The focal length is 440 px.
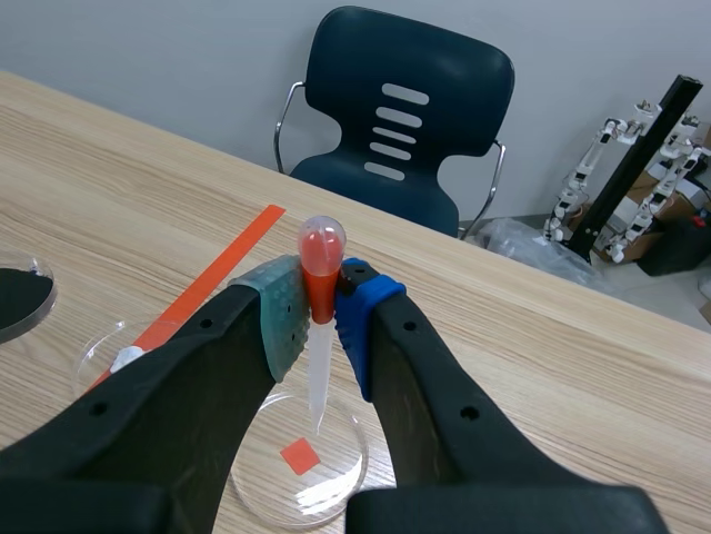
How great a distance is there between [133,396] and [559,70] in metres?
1.60

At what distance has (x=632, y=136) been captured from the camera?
55.22 inches

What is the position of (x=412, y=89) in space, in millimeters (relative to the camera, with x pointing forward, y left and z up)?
(949, -110, 384)

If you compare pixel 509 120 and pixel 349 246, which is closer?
pixel 349 246

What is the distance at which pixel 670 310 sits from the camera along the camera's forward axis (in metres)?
1.68

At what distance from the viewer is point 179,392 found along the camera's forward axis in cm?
7.2

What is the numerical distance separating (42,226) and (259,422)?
0.28m

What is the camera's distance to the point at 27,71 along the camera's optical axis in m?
0.96

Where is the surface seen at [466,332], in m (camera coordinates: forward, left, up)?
(0.401, -0.095, -0.062)

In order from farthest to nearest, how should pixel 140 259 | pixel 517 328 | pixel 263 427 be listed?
pixel 517 328
pixel 140 259
pixel 263 427

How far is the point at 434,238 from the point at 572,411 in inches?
8.75

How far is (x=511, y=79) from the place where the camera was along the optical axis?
87.6 cm

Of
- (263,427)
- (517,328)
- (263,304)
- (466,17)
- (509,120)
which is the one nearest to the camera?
(263,304)

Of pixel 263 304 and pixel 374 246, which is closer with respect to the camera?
pixel 263 304

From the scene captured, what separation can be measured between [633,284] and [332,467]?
72.33 inches

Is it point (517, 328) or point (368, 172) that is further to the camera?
point (368, 172)

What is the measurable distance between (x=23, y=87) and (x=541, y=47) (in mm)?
1308

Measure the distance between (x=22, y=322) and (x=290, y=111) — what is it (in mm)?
928

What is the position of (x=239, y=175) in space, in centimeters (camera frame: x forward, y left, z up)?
(51.0, 14.4, 10.5)

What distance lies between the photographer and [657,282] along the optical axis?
178.7 cm

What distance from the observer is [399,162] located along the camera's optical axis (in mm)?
1103

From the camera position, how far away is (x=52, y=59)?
3.129ft

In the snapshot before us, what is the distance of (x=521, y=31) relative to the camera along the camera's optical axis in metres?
1.25
